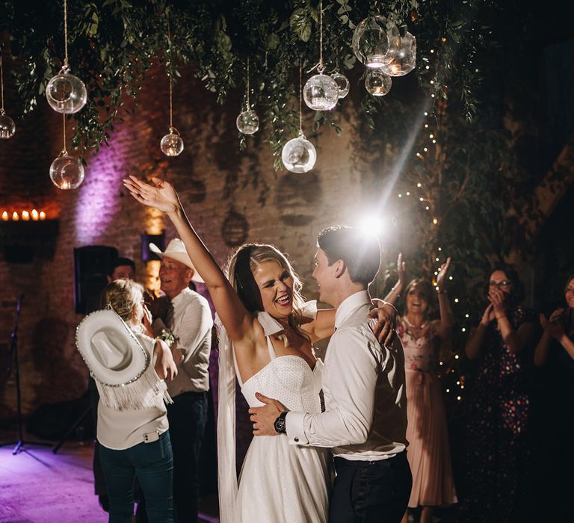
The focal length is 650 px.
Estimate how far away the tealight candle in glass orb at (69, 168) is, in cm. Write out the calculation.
Endpoints: (66, 151), (66, 190)
Actual size ~ 17.2 cm
Size in the image = 190 - 151 = 39 px
Depth = focal length * actual size / size in the image = 650 * 17.2 / 39 = 286.7 cm
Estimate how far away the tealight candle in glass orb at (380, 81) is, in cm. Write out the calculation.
Endpoints: (364, 83), (392, 83)
Actual size ~ 11.9 cm
Size in the image = 392 - 364 = 28 px
Depth = focal length * actual size / size in the image = 650 * 11.9 / 28 = 276.2 cm
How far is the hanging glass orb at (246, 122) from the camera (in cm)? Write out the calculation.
Endpoints: (247, 109), (247, 135)
Actual size ~ 14.1 cm
Size in the image = 135 - 109 = 26 px
Depth = focal length * actual size / size in the image = 650 * 14.1 / 26 = 352.5 cm
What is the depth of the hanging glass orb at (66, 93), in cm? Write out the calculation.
Endpoints: (50, 78), (81, 109)
Actual size ~ 16.2 cm
Size in the image = sqrt((81 - 50)**2 + (109 - 78)**2) = 44 px
Depth = focal length * actual size / size in the image = 650 * 16.2 / 44 = 239.3 cm
